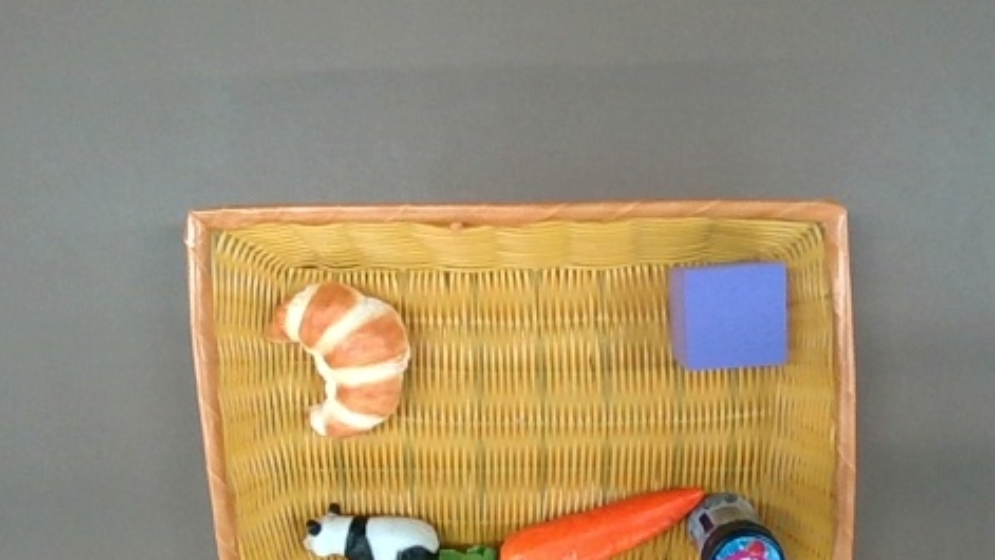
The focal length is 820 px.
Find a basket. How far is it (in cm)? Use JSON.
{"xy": [550, 402], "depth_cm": 56.1}
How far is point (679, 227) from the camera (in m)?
0.496
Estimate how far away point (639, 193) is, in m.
0.545
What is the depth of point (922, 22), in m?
0.528
